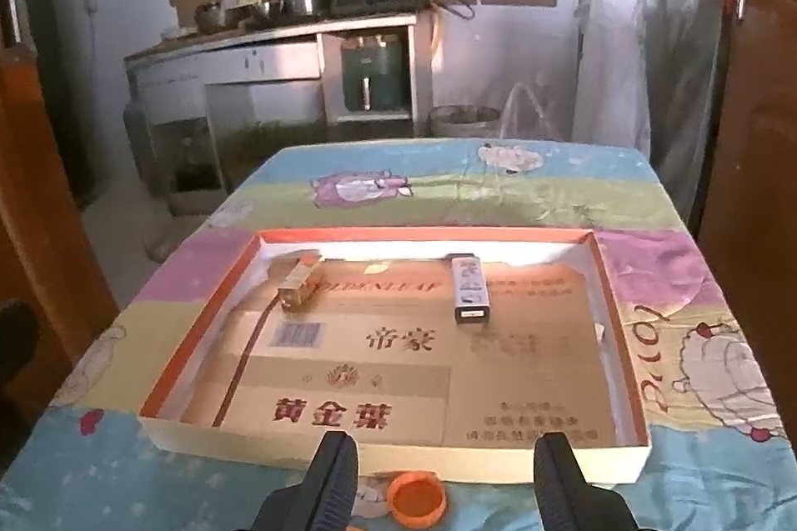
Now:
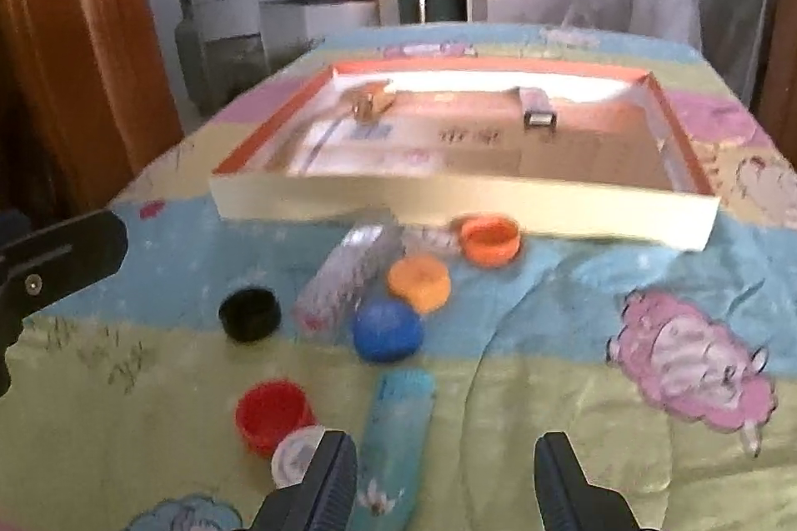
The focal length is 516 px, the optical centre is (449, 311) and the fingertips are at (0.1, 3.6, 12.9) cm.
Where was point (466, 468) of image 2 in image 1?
out of view
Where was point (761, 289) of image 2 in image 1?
[690, 524]
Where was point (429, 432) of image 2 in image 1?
out of view
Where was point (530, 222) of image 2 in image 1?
[457, 474]
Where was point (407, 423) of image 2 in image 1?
out of view
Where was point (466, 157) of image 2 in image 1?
[394, 374]
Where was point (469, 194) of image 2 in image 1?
[394, 458]
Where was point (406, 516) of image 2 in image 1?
out of view
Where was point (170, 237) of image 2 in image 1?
[111, 465]
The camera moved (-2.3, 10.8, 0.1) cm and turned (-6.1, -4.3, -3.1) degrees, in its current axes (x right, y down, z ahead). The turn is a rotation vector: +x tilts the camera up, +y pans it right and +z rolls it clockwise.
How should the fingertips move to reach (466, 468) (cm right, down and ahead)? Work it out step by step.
Match in image 1: out of view, so can't triangulate
Depth by eye ≈ 17.8 cm
Right of the camera ≈ 0.6 cm
Down from the camera ≈ 5.6 cm
From the fingertips = (right, down, depth) - fingertips = (0.6, 5.6, 17.8) - (0.1, 3.6, 12.9) = (0.5, 2.0, 4.9) cm
Between the fingers? no
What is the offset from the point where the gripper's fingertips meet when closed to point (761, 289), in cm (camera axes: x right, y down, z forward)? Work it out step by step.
Match in image 1: (690, 524)
Lens distortion: too large to triangulate
Depth by eye ≈ 23.7 cm
Right of the camera ≈ 16.5 cm
Down from the camera ≈ -1.1 cm
From the fingertips = (right, down, depth) - fingertips = (16.5, -1.1, 23.7) - (0.1, 3.6, 12.9) = (16.4, -4.7, 10.8) cm
Between the fingers? no
